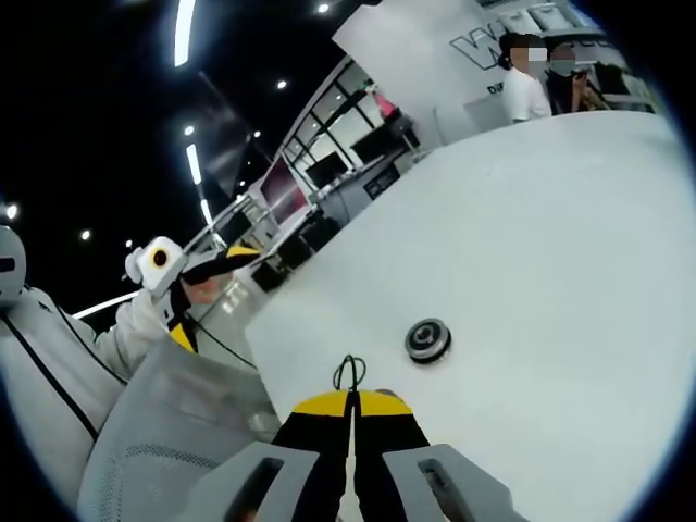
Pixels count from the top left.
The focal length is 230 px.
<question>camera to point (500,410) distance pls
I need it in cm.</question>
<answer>~11.3 cm</answer>
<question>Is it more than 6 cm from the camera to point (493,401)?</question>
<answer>yep</answer>
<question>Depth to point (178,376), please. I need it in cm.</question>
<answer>~25.0 cm</answer>
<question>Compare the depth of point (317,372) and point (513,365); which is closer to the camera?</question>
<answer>point (513,365)</answer>
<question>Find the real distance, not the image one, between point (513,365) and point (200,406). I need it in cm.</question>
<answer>~38.3 cm</answer>
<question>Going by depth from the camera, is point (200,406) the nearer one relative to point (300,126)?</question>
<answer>yep</answer>
